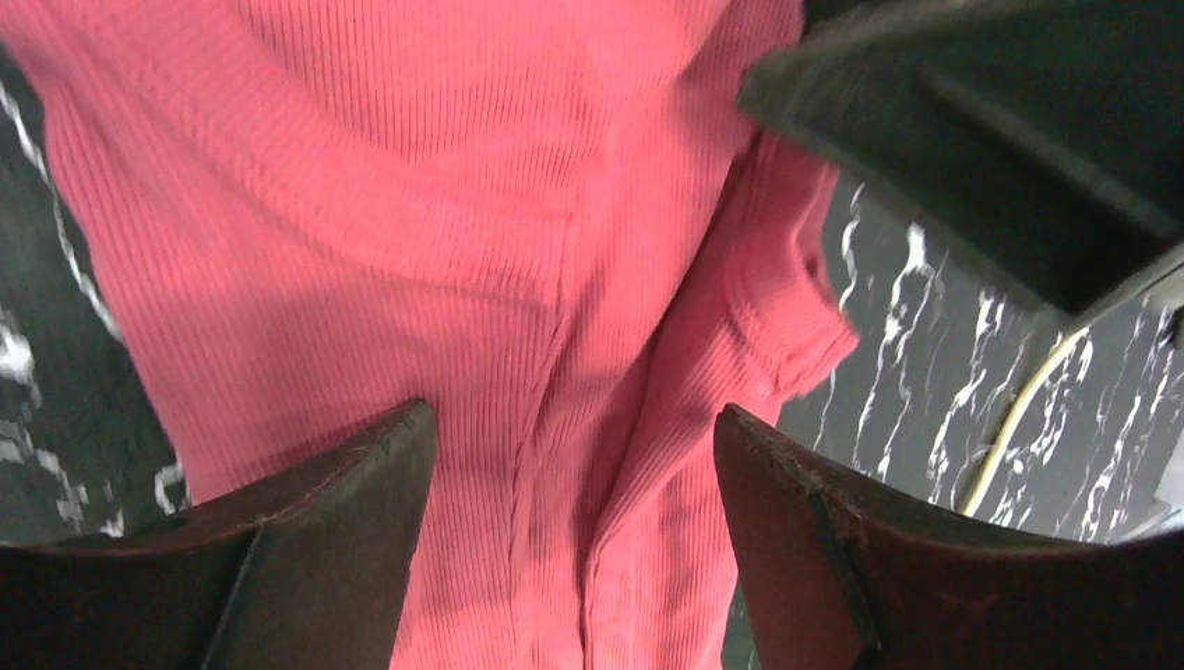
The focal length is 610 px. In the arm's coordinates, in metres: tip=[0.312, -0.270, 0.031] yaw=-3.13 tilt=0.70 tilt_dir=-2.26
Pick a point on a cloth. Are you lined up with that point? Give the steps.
Cloth: pixel (397, 191)
Spot straight below the gripper: (550, 393)
Gap right in the image ≈ -0.034 m
Gap up in the image ≈ 0.054 m
Image right, in the arm's axes = (cos(yaw), sin(yaw)) = (cos(-3.13), sin(-3.13)) = (-1.000, -0.012)
Image up, in the arm's axes = (-sin(yaw), cos(yaw)) = (0.012, -1.000)
Move = gap right × image right + gap up × image up = -0.034 × (-1.000, -0.012) + 0.054 × (0.012, -1.000) = (0.035, -0.054) m
New position = tip + move = (0.312, -0.270) + (0.035, -0.054) = (0.347, -0.324) m
Length of the move = √(0.035² + (-0.054)²) = 0.064 m
Lined up (within 0.02 m)? 0.064 ≥ 0.02, so no
